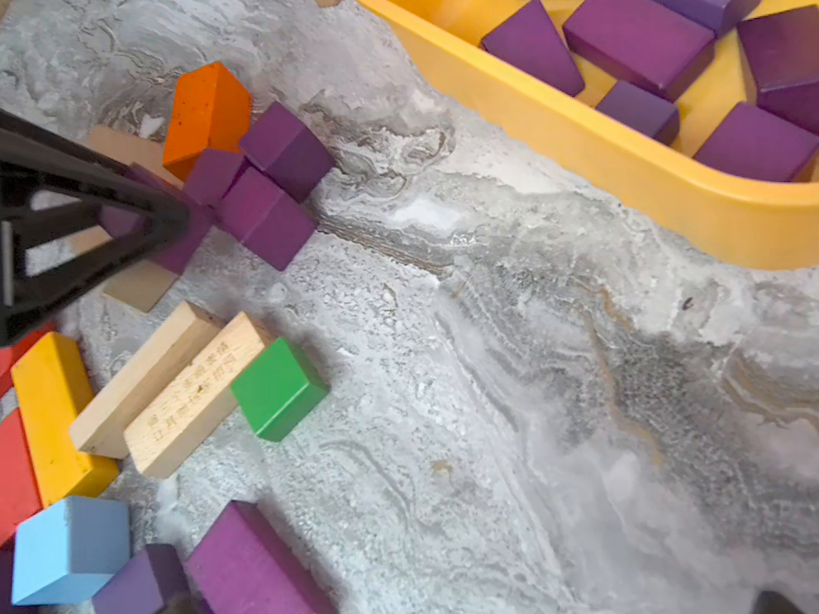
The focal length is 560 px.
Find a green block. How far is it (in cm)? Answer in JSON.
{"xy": [280, 386], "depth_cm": 23.2}
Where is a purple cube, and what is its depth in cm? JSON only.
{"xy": [798, 69], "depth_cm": 19.3}
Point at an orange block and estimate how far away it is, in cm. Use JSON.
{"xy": [209, 121], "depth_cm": 29.3}
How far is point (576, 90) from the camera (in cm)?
24.6
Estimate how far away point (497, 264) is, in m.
0.235
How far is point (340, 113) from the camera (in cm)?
30.3
